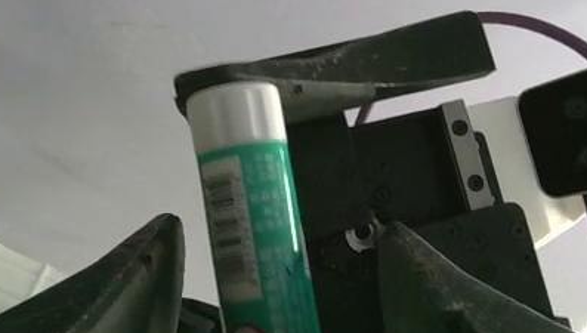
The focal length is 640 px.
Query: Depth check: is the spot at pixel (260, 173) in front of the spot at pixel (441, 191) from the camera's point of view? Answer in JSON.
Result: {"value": true}
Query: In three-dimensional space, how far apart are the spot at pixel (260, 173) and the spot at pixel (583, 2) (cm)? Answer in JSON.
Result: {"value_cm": 73.9}
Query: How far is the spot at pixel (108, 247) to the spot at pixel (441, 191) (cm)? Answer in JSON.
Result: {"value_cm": 72.7}
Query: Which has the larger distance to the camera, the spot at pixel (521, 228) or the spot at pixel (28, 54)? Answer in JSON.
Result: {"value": "spot at pixel (28, 54)"}
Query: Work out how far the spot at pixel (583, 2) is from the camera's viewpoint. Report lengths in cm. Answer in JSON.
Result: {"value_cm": 74.9}
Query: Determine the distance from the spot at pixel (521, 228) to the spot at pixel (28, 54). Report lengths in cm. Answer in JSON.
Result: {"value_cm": 68.7}
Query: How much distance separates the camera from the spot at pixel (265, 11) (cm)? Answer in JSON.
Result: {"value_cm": 74.8}
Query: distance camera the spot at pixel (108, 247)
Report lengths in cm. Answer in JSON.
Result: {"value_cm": 86.5}
